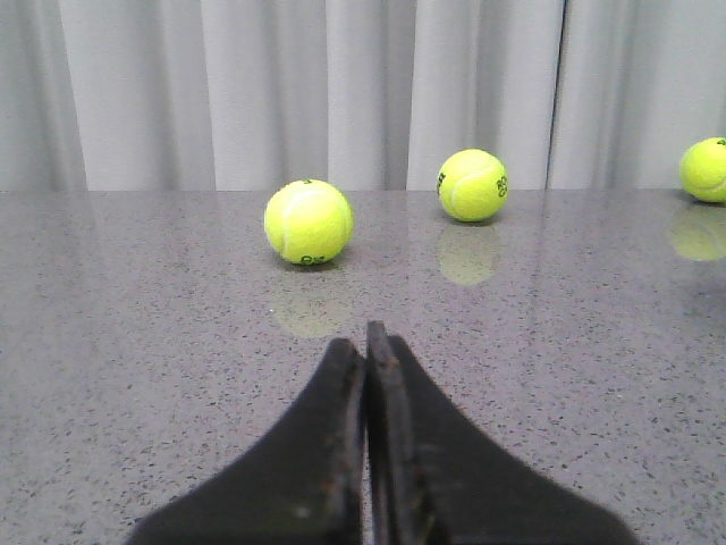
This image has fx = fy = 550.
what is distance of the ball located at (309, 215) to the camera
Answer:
Roughly 42.9 cm
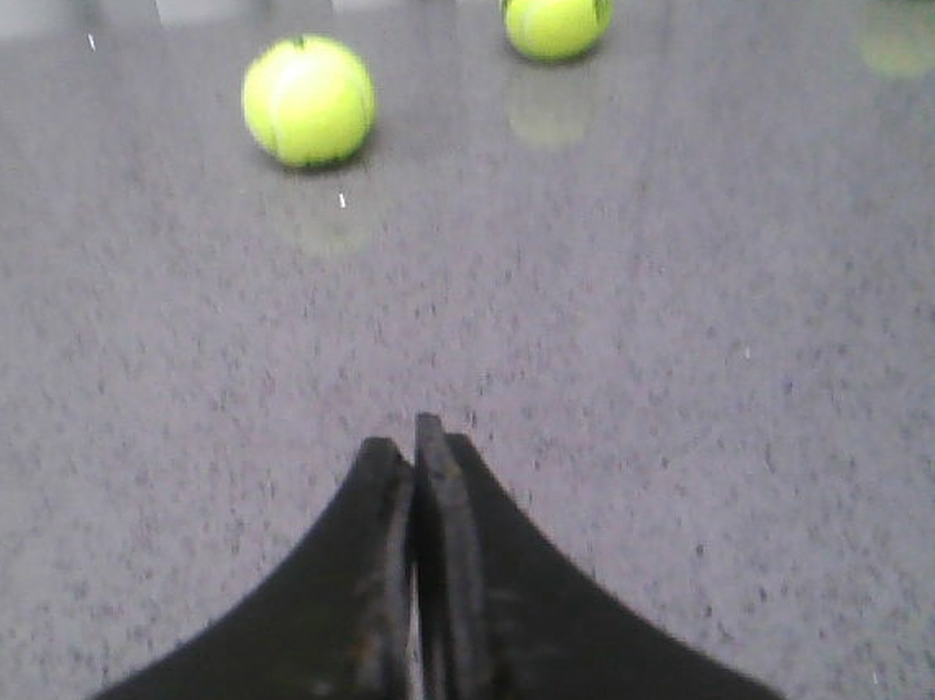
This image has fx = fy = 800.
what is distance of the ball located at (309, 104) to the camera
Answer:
Roughly 41.0 cm
